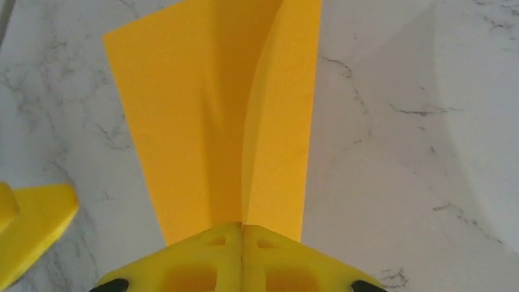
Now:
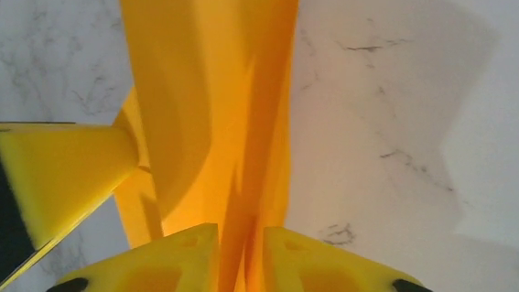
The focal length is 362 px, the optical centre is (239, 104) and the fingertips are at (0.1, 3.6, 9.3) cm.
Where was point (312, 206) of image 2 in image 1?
[364, 251]
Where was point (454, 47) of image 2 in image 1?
[500, 119]
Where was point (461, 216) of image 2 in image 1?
[510, 265]
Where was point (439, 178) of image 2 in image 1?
[489, 231]
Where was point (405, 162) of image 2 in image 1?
[456, 215]
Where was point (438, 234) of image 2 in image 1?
[489, 281]
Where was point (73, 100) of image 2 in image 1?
[95, 132]
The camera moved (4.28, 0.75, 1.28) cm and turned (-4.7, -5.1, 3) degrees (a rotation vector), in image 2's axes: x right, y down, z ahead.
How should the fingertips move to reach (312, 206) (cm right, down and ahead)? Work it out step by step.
Match in image 1: (364, 251)
Lens distortion: small
With the camera's turn undone = (364, 251) rotated by (4.7, 5.1, -3) degrees = (404, 214)
Parallax in x = 404 − 312 = 92 px
Pixels from centre = 404 − 239 = 165 px
Depth = (focal length × move right − pixels from centre × move ahead) ÷ parallax = (362 × 4.28 − 165 × 1.28) ÷ 92 = (1549.36 − 211.2) ÷ 92 = 1338.16 ÷ 92 = 14.5 cm
Right of the camera = (x − centre x) × depth ÷ focal length = (312 − 239) × 14.5 ÷ 362 = 2.9 cm
Down from the camera = (y − centre y) × depth ÷ focal length = (206 − 104) × 14.5 ÷ 362 = 4.1 cm
From the fingertips = (right, down, depth) − fingertips = (2.9, 4.1, 14.5) − (0.1, 3.6, 9.3) = (2.8, 0.5, 5.2) cm
Between the fingers? no
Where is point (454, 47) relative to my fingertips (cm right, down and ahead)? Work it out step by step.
Match in image 1: (500, 119)
Lens distortion: small
With the camera's turn undone = (500, 119) rotated by (4.7, 5.1, -3) degrees = (553, 74)
Parallax in x = 553 − 454 = 99 px
Pixels from centre = 553 − 239 = 314 px
Depth = (focal length × move right − pixels from centre × move ahead) ÷ parallax = (362 × 4.28 − 314 × 1.28) ÷ 99 = (1549.36 − 401.92) ÷ 99 = 1147.44 ÷ 99 = 11.6 cm
Right of the camera = (x − centre x) × depth ÷ focal length = (454 − 239) × 11.6 ÷ 362 = 6.9 cm
Down from the camera = (y − centre y) × depth ÷ focal length = (47 − 104) × 11.6 ÷ 362 = -1.8 cm
From the fingertips = (right, down, depth) − fingertips = (6.9, -1.8, 11.6) − (0.1, 3.6, 9.3) = (6.8, -5.4, 2.3) cm
Between the fingers? no
